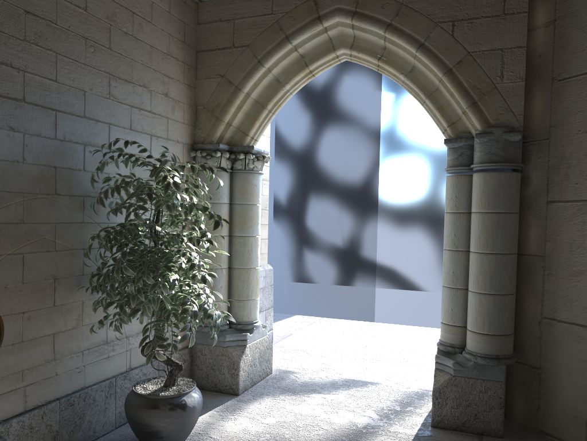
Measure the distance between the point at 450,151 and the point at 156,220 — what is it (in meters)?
1.82

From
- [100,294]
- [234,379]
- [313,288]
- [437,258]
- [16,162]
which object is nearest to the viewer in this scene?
[16,162]

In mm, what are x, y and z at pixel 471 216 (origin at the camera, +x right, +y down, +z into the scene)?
(1057, -163, 3015)

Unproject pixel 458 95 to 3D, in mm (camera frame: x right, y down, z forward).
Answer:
(958, -865, 2951)

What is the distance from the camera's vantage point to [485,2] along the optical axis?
2.88 meters

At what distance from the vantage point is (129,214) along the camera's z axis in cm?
231

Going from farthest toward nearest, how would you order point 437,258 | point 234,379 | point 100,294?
point 437,258, point 234,379, point 100,294

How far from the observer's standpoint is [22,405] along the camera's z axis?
2.33 meters

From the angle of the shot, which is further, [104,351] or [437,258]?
[437,258]

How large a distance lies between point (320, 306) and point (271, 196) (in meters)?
2.35

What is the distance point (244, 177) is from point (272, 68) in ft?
2.53

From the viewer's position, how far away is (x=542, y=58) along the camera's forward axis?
2.97 m

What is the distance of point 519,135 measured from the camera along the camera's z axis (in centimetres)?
281

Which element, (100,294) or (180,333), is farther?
(180,333)

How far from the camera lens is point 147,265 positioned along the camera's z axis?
2.37 m

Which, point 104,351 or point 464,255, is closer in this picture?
point 104,351

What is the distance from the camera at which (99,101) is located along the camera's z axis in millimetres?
2715

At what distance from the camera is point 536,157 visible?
3002mm

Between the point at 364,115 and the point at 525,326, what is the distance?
2744mm

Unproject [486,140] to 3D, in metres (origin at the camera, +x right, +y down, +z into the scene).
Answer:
(1.10, -0.59, 2.89)

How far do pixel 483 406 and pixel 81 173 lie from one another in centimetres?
256

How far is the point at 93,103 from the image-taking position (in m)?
2.68

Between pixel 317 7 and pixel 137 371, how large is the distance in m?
2.53
